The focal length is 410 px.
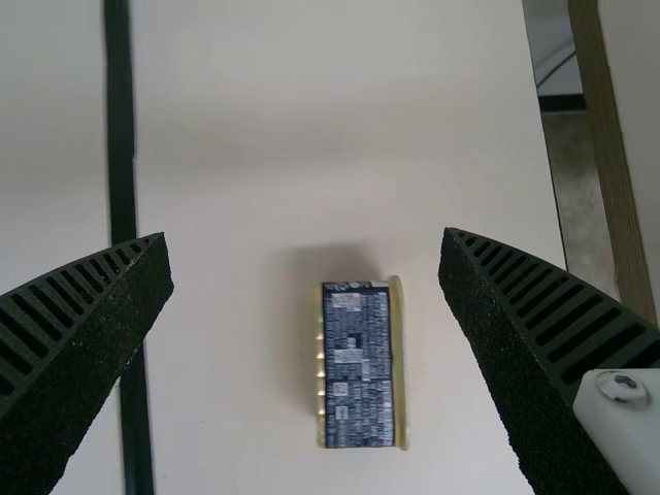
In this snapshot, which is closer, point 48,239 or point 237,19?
point 48,239

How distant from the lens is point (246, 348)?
0.27 m

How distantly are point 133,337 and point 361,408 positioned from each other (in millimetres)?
156

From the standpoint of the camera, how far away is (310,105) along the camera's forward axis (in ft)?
0.97

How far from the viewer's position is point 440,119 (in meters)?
0.30

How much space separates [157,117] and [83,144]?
0.05m

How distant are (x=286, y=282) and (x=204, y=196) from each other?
8.2 centimetres

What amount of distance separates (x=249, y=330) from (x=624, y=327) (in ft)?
0.76

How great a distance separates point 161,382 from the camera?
0.26m

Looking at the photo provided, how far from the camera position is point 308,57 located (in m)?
0.30

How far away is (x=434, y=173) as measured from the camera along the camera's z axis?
29.7 cm

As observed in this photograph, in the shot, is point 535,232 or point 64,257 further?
point 535,232

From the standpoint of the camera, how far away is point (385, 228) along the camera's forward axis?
0.29 m

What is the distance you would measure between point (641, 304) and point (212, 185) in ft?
1.13

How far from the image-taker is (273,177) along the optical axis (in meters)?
0.29

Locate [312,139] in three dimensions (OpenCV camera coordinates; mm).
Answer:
(-13, -77, 292)

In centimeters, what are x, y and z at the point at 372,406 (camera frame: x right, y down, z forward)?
(2.3, 8.9, 22.5)

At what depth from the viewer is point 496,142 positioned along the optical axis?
0.30 metres

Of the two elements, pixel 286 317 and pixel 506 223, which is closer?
pixel 286 317

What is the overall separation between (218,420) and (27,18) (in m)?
0.31

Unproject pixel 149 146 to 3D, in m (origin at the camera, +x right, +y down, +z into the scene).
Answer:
(-0.126, -0.070, 0.279)
